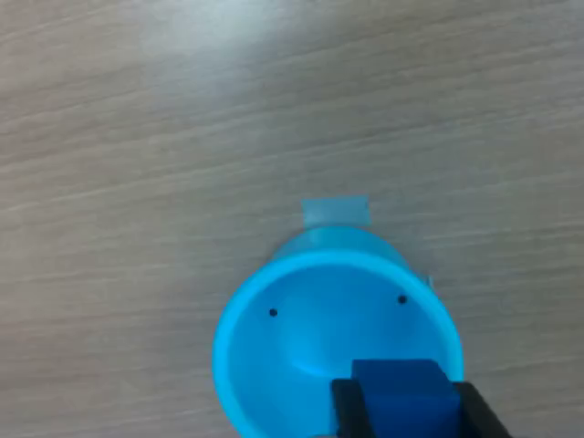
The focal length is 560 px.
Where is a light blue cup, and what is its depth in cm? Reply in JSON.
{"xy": [338, 285], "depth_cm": 28.9}
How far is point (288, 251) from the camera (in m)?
0.259
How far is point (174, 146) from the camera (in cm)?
28.4
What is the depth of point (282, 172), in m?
0.282
